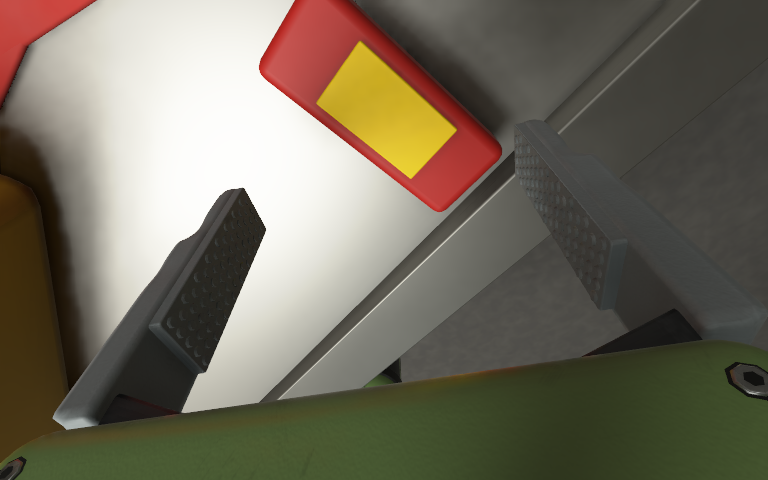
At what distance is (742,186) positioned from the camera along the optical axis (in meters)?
1.049

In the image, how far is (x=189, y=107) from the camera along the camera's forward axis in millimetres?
201

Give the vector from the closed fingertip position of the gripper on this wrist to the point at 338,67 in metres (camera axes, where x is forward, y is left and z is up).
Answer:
(0.018, 0.018, 0.054)

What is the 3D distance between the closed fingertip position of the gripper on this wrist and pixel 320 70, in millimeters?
62

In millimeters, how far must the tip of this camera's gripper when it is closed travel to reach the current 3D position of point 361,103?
48

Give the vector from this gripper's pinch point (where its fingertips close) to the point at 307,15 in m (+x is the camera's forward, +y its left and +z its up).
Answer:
(0.007, 0.030, 0.070)

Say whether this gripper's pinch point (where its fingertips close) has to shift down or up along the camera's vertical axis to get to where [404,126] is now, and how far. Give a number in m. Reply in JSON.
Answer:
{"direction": "up", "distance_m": 0.032}

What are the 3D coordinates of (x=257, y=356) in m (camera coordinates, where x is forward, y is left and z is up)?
(0.317, 0.110, -0.101)

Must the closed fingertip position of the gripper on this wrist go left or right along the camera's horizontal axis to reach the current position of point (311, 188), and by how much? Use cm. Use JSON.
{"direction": "left", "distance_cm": 4.3}

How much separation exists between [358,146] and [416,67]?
0.045 m

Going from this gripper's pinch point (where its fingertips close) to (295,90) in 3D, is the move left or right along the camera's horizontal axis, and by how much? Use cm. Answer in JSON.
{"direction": "left", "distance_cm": 3.9}

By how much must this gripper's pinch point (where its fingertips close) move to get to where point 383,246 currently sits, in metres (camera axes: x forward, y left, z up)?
(0.109, -0.002, -0.027)

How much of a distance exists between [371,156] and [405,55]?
49mm

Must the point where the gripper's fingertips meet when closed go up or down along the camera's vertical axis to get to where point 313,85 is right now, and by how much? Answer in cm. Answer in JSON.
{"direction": "up", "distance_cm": 4.8}

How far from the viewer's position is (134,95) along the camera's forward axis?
0.198 m

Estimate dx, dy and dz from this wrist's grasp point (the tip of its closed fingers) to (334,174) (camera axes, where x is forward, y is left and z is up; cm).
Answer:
(7.9, 2.8, 1.7)

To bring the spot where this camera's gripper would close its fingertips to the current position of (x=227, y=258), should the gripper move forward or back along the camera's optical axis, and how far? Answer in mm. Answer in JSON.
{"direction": "back", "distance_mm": 20}

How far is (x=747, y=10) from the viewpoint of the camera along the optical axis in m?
0.159

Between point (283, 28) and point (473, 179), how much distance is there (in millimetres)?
114

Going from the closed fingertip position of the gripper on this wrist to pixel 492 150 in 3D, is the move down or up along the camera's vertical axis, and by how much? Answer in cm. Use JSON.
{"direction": "up", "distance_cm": 2.2}
